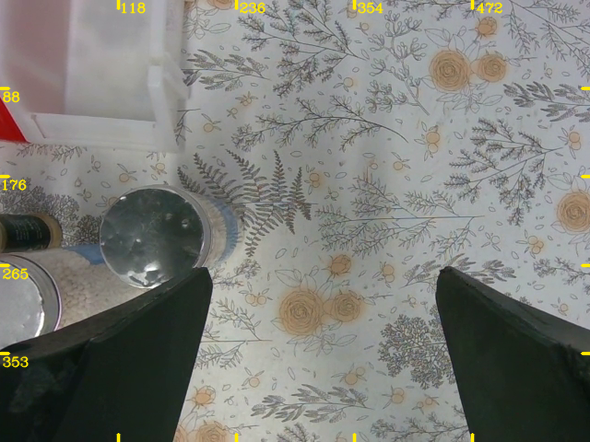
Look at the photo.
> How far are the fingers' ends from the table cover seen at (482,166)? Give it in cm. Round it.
The fingertips are 28 cm from the table cover seen at (482,166).
